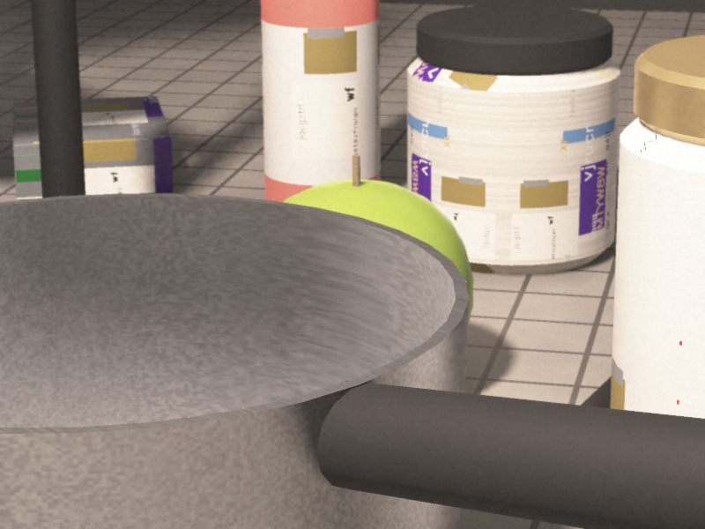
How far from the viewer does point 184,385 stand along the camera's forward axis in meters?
0.526

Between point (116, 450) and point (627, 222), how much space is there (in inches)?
5.66

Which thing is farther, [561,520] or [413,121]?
[413,121]

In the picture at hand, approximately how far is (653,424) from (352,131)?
1.685ft

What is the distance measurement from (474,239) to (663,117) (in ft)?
1.064

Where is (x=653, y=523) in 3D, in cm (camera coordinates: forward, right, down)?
(31.5, 5.0, 4.3)

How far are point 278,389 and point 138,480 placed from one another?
0.527 ft

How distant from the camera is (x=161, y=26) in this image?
1.284 m

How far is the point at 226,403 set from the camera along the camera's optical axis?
524 mm

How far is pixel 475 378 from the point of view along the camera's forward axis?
25.30 inches

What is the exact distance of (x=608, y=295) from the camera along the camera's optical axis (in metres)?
0.726

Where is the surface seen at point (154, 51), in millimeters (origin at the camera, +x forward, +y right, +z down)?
(1198, -126, -136)

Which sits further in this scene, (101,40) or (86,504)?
(101,40)

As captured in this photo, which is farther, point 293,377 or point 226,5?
point 226,5

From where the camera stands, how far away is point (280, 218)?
0.503 metres

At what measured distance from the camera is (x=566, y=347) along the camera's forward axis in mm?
671

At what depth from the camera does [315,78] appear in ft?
2.666
